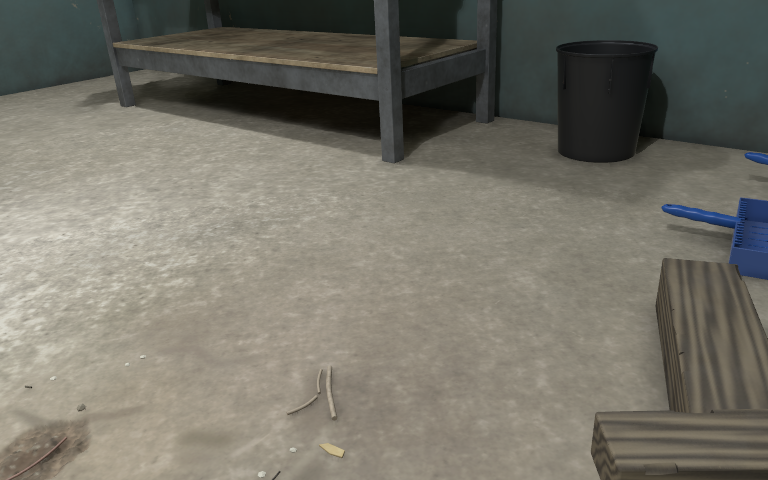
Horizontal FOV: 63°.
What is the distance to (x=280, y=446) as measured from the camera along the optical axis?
2.385 ft

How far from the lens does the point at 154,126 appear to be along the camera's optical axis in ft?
7.102

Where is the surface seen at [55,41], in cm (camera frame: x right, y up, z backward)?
(-154.9, 93.6, -294.8)

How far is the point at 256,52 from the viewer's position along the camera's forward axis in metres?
1.943

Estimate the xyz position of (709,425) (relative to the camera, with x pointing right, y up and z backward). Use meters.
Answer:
(0.279, -0.159, -0.535)

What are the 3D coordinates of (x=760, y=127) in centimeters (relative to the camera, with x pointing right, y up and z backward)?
(95.2, 28.4, -158.0)

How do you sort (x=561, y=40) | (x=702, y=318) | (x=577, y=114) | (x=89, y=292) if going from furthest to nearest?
(x=561, y=40) → (x=577, y=114) → (x=89, y=292) → (x=702, y=318)

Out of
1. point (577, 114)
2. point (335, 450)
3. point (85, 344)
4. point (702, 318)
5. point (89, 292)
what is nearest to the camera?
point (335, 450)

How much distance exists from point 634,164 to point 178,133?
1.405 m

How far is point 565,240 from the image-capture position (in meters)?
1.187

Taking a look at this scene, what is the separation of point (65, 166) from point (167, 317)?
1019 millimetres

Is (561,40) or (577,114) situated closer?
(577,114)

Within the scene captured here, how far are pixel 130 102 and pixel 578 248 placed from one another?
1.980 m

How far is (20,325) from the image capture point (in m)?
1.002

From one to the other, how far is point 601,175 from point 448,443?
3.225 feet

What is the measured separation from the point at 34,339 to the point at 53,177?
879mm

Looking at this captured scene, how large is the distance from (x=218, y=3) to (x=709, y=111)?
1990 millimetres

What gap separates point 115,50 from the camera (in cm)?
238.2

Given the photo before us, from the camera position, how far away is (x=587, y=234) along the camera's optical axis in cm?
120.7

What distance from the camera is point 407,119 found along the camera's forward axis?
208.2 centimetres

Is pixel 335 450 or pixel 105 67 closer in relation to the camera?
pixel 335 450

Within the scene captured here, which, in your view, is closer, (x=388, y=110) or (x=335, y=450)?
(x=335, y=450)

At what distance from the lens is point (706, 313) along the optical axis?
0.783 meters
